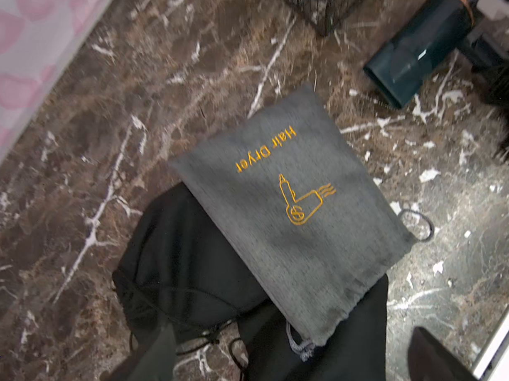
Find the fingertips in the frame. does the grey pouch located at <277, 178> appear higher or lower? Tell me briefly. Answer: The grey pouch located at <277, 178> is higher in the frame.
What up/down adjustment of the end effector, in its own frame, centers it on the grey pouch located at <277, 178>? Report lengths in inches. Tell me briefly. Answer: It's 2.6 inches down in the gripper's frame.
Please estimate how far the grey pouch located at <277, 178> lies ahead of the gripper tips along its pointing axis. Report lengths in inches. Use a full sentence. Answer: Ignoring sideways offset, the grey pouch located at <277, 178> is ahead of the fingertips along the tool axis by 9.9 inches.
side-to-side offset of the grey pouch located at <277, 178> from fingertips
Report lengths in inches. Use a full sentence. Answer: Measured left/right from the fingertips, the grey pouch located at <277, 178> sits 0.6 inches left.
